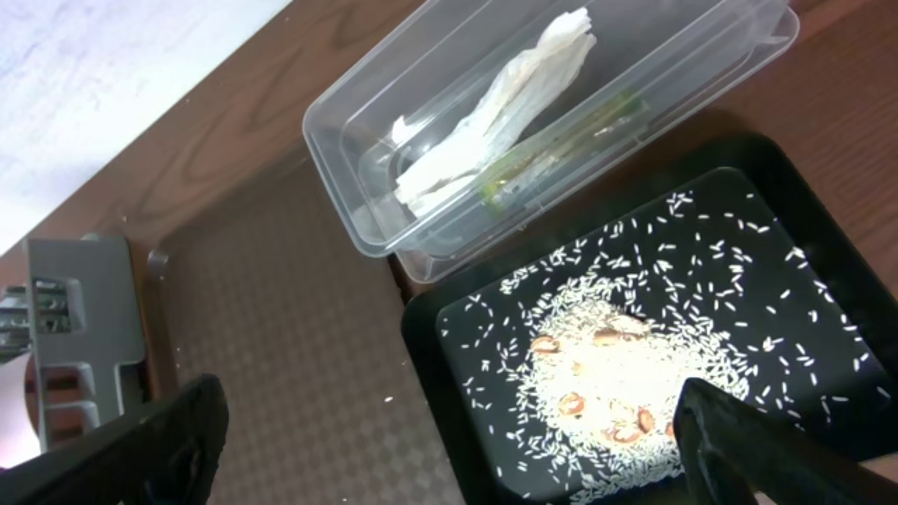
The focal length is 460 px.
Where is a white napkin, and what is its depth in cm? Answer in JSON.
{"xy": [491, 112], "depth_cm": 35.7}
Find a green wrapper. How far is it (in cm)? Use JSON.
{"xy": [554, 146], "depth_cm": 31.8}
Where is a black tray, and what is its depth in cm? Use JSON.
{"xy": [786, 198], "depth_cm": 27.5}
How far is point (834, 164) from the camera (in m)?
0.28
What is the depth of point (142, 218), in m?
0.55
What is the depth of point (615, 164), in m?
0.33
